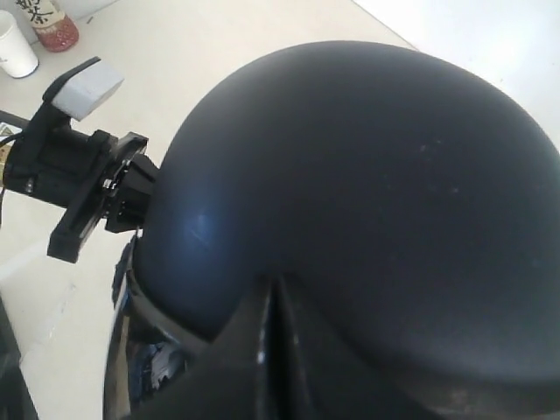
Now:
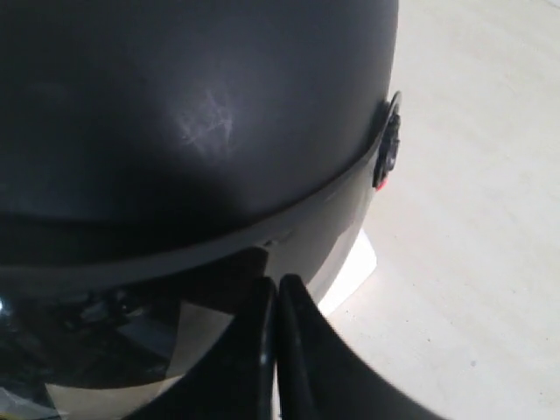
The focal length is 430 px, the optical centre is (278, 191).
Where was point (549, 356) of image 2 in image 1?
out of view
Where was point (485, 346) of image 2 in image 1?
out of view
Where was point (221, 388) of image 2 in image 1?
on the gripper
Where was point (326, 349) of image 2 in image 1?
on the gripper
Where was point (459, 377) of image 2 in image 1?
out of view
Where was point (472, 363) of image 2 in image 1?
out of view
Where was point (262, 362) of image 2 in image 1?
on the gripper
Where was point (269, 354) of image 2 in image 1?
on the gripper
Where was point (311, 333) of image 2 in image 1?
on the gripper
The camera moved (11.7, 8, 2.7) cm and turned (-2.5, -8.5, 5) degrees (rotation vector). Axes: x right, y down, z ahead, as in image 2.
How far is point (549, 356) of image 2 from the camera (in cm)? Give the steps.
In image 1: out of view, so can't triangulate
Depth by eye: about 36.2 cm
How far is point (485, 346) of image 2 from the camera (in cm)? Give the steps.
In image 1: out of view, so can't triangulate
Depth by eye: about 37.7 cm
